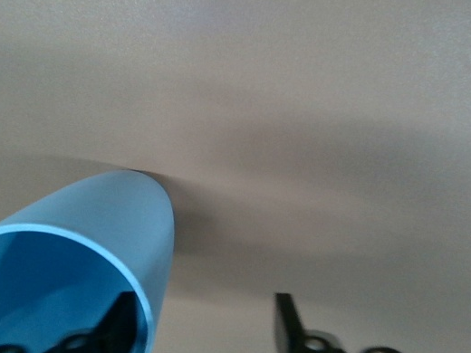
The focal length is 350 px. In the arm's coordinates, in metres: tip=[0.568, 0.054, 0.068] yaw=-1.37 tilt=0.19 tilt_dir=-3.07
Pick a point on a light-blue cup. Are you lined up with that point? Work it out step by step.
Light-blue cup: pixel (33, 281)
Going straight down, the gripper lands at: (216, 241)
Gap right in the image ≈ -0.085 m
Gap up in the image ≈ 0.010 m, ignoring height (the point only appears below the landing spot because of the viewpoint)
Image right, in the arm's axes = (cos(yaw), sin(yaw)) = (cos(-1.37), sin(-1.37)) = (0.199, -0.980)
Image up, in the arm's axes = (-sin(yaw), cos(yaw)) = (0.980, 0.199)
Move = gap right * image right + gap up * image up = -0.085 * (0.199, -0.980) + 0.010 * (0.980, 0.199) = (-0.007, 0.085) m
New position = tip + move = (0.568, 0.054) + (-0.007, 0.085) = (0.561, 0.139) m
Length of the move = sqrt((-0.007)^2 + 0.085^2) = 0.085 m
Lined up (within 0.02 m)? 0.085 >= 0.02, so no
